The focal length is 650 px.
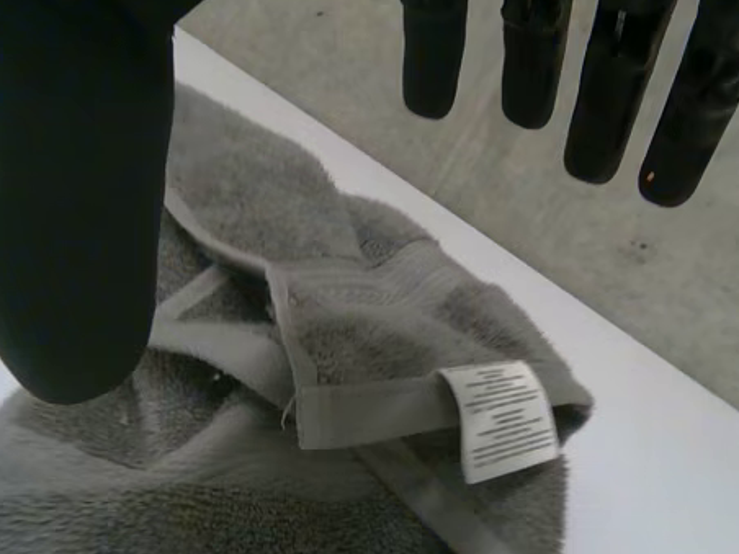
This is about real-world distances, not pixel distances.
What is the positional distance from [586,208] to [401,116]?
0.714 ft

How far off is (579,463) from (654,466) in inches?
2.86

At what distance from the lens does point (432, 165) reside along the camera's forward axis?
683 mm

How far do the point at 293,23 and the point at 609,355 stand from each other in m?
0.49

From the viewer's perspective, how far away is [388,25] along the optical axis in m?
0.68

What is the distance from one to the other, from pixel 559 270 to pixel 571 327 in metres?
0.08

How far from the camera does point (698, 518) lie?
0.42 m

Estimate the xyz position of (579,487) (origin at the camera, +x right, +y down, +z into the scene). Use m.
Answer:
(0.137, 0.138, 0.405)

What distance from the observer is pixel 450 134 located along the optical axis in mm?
667

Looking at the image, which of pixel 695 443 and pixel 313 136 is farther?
pixel 313 136

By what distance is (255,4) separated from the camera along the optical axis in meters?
0.76

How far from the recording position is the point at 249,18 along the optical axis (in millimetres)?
767

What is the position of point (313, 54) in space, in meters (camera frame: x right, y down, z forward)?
(-0.061, -0.245, 0.733)

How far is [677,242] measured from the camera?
57.2 centimetres

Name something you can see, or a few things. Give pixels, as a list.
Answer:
- white label [499,419]

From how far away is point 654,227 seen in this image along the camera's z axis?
58.1cm

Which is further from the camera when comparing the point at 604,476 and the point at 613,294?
the point at 613,294
